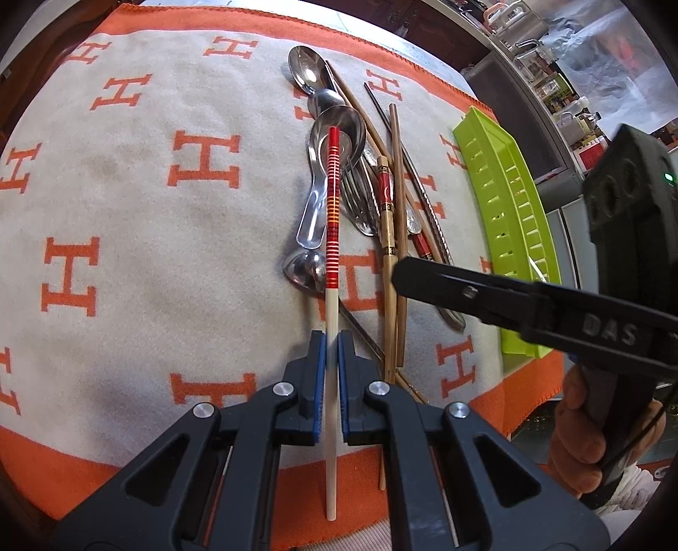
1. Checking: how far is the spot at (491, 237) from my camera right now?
I'd say 236 millimeters.
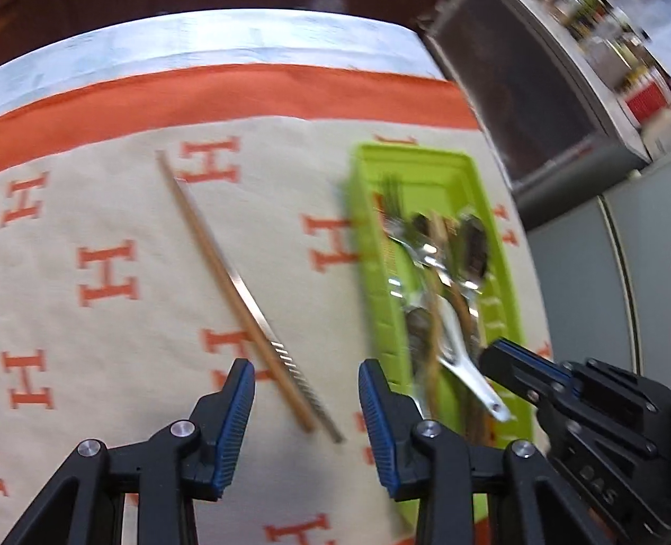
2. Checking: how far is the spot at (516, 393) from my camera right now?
I'd say 157 millimeters.
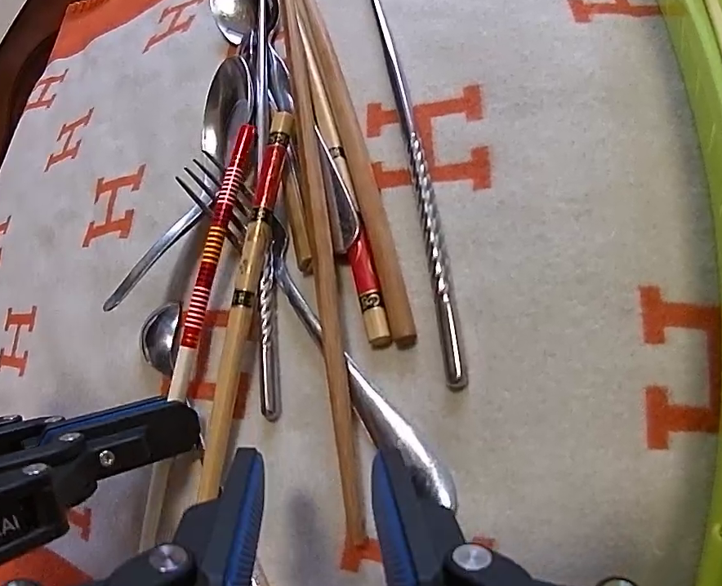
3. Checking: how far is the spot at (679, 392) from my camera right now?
I'd say 111 millimeters.
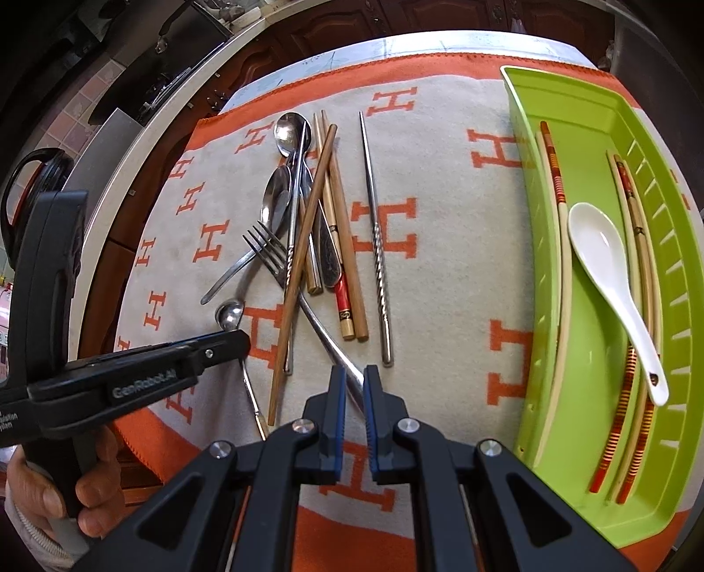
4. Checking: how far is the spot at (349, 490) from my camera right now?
I'd say 125 millimeters.
